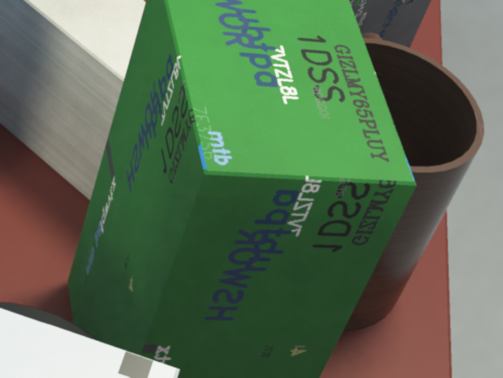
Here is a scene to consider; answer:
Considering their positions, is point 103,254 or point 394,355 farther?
point 394,355

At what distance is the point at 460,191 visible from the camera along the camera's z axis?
6.330 ft

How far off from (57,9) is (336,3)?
0.148 meters

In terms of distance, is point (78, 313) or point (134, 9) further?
point (134, 9)

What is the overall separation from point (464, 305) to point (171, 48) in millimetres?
1389

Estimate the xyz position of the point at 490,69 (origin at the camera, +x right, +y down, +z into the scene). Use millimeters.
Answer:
(361, -180, 2143)

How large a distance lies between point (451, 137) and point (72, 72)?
155mm

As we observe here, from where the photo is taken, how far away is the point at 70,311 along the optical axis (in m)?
0.556

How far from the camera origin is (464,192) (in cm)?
193.1

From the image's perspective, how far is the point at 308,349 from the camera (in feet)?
1.537

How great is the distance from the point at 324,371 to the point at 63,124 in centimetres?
14.8

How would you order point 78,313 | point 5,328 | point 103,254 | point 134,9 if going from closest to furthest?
point 5,328 → point 103,254 → point 78,313 → point 134,9

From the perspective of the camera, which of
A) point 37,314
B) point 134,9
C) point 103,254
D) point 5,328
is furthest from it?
point 134,9

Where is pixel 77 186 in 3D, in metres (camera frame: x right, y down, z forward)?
(-0.074, -0.001, 0.601)

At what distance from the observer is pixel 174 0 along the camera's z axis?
1.463 feet

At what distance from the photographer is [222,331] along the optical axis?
452 mm

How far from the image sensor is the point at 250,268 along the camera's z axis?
1.414 feet

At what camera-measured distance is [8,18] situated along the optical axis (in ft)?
1.910

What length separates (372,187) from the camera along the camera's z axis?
1.359ft

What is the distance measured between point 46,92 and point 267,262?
19.1 cm

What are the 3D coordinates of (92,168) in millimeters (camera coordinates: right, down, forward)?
(-66, -8, 589)

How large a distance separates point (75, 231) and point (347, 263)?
18.0 centimetres

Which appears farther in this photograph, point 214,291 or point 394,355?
point 394,355
